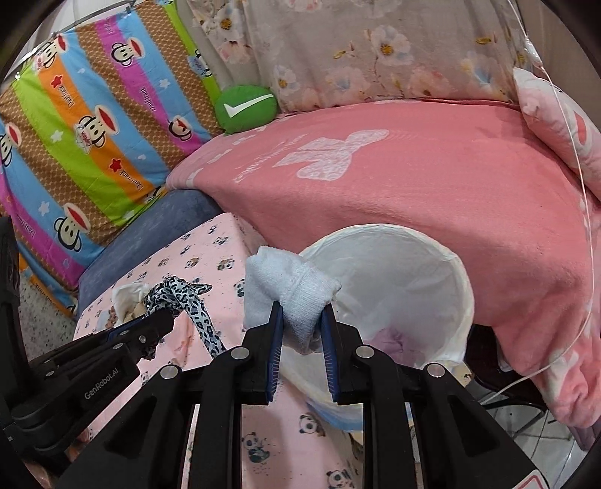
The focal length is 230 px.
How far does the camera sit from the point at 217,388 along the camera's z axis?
0.198 ft

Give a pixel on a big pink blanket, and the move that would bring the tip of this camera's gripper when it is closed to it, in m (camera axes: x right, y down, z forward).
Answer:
(432, 188), offset (0.196, -0.134, 0.174)

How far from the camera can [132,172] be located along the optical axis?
83.1 cm

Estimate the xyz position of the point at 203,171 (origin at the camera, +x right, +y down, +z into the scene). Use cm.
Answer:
(-37.1, -30.7, 78.3)

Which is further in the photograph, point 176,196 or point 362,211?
point 176,196

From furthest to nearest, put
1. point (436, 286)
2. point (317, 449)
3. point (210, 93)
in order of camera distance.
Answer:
point (210, 93)
point (436, 286)
point (317, 449)

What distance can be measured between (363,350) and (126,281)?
651 mm

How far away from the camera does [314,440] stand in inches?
6.50

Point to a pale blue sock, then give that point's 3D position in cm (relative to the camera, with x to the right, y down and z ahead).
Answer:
(286, 290), at (-0.8, 1.9, 12.3)

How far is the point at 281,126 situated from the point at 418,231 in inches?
32.98

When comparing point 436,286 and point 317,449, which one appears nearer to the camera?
point 317,449

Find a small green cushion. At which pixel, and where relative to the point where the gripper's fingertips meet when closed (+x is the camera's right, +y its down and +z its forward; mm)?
[246, 107], offset (-296, -814, 918)

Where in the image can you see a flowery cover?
(376, 49)

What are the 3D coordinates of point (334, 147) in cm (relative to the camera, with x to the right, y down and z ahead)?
(7.9, -25.2, 51.3)

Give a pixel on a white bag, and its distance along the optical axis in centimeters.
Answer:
(413, 263), 31.3 centimeters

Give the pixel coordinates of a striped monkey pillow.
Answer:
(86, 124)

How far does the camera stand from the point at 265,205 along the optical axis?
0.522m

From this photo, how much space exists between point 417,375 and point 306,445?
16.6 centimetres

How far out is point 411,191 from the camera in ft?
1.031

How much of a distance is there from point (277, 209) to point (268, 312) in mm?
388

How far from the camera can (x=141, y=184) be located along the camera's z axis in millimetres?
894

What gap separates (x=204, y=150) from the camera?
103.0 centimetres

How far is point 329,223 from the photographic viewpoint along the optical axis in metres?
0.412
